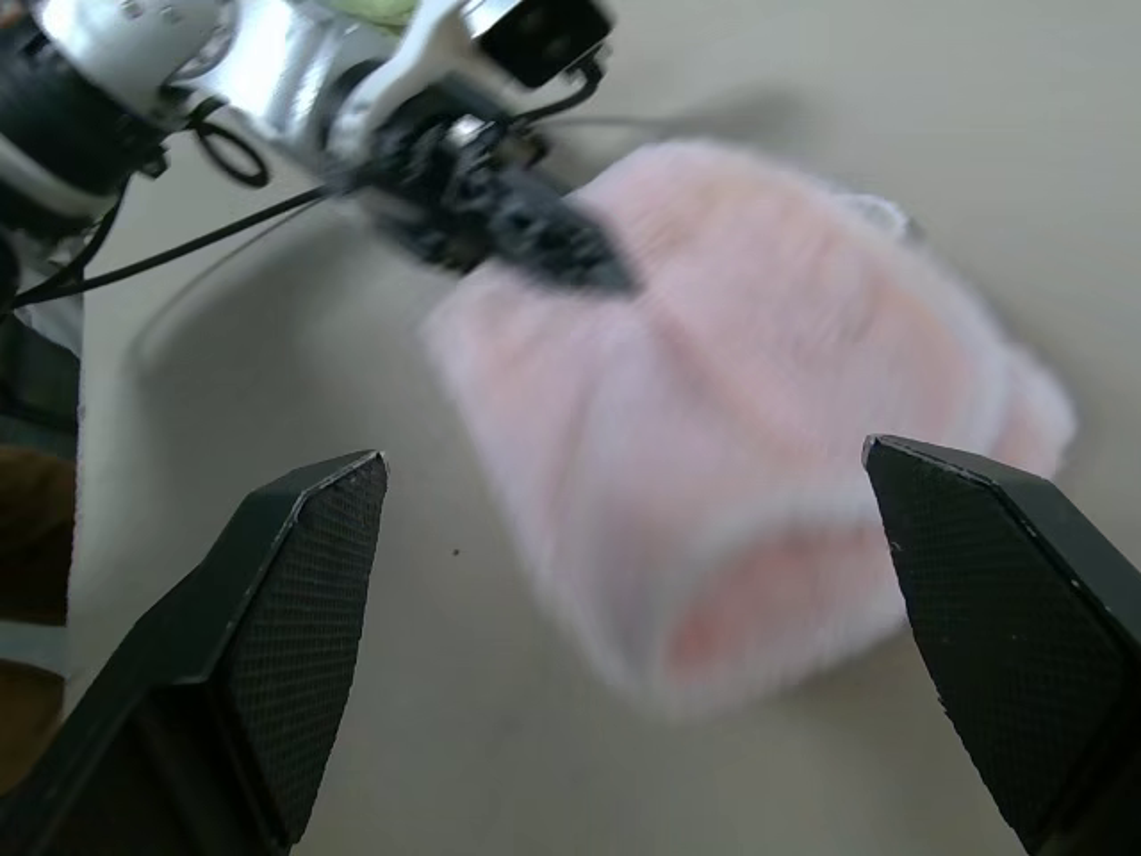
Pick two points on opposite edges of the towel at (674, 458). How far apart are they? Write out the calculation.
Physical size ~ 13.7 cm
Edge pixels: (528, 580), (925, 252)
Apparent size = sqrt((925 - 528)**2 + (580 - 252)**2) = 515 px
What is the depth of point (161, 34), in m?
0.245
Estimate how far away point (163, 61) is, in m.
0.251
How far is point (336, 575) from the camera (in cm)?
8.1
